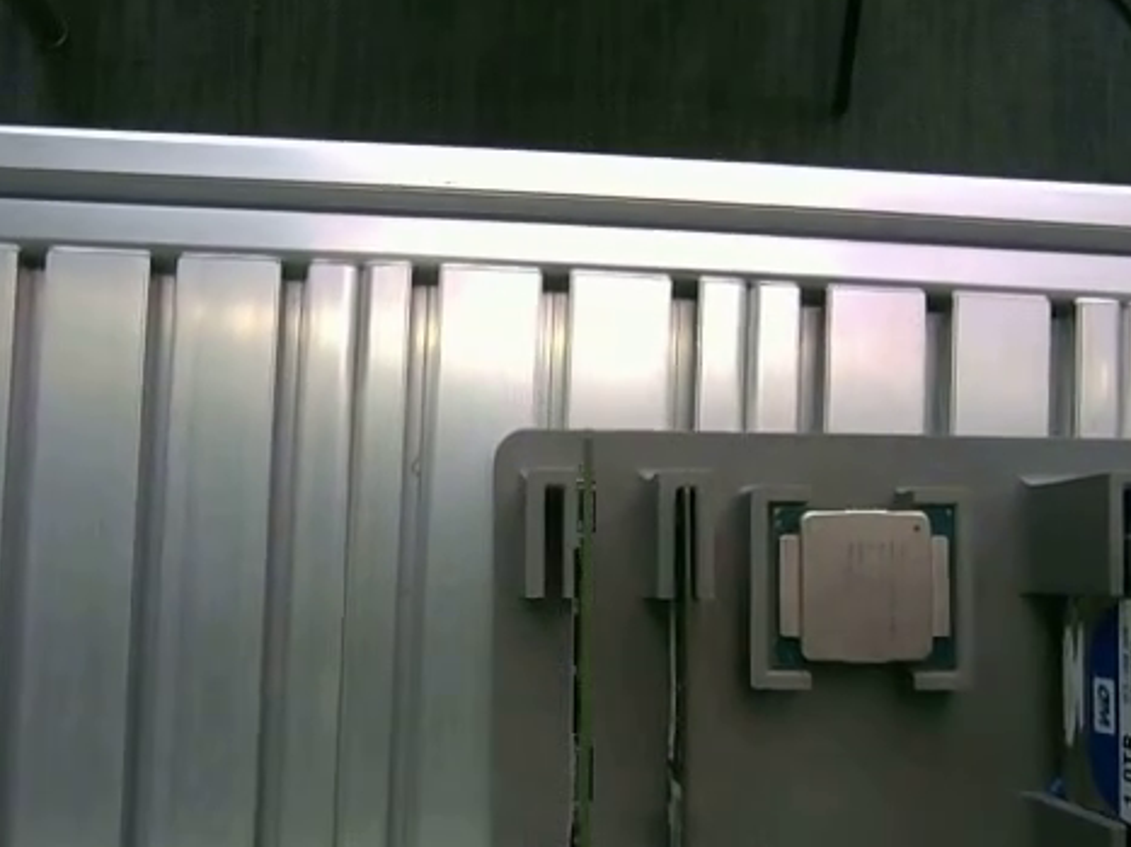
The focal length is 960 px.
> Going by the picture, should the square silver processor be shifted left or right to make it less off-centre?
Left.
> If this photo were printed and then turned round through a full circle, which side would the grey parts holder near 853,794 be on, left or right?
Right.
